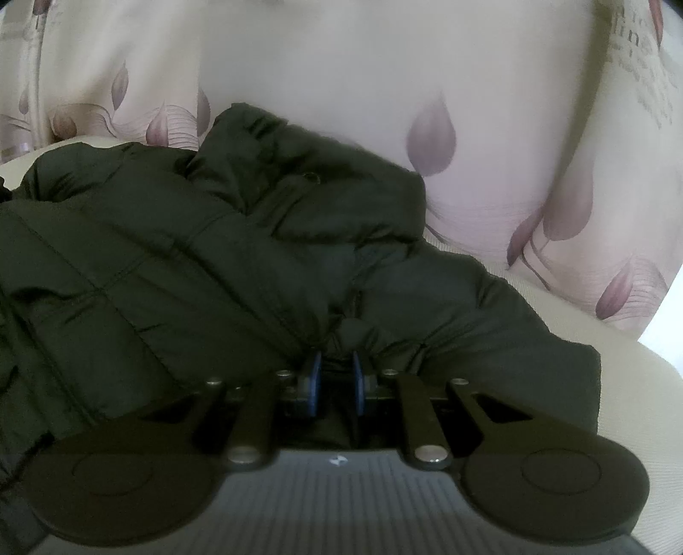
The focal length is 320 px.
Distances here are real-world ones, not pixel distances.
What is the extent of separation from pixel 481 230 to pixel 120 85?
1.926 feet

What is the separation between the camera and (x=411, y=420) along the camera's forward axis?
0.229ft

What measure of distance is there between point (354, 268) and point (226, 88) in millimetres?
268

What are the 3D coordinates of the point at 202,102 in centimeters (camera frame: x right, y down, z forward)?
(-17.0, -22.8, 30.4)

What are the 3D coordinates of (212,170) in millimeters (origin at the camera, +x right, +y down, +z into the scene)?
(-109, -101, 234)

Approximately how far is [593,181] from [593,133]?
47mm

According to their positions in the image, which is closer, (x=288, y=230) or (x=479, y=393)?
(x=479, y=393)

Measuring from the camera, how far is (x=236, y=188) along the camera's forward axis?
0.778 feet

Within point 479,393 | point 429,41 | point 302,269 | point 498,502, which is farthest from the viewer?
point 429,41

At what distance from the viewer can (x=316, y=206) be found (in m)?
0.23

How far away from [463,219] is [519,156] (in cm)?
9.2

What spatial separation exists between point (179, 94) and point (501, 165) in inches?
16.27

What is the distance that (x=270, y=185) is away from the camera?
0.26 meters

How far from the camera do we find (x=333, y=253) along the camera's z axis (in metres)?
0.20

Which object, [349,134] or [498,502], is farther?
[349,134]

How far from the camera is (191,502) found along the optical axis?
1.58 inches

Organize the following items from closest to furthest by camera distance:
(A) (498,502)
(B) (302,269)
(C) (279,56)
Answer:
(A) (498,502) < (B) (302,269) < (C) (279,56)

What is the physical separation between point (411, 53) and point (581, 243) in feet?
0.82

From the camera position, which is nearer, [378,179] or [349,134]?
[378,179]

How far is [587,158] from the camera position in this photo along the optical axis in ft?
0.69

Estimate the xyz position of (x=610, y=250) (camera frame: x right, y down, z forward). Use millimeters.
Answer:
(275, -43, 241)

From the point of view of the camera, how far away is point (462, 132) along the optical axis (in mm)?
264

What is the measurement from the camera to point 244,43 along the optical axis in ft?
0.81
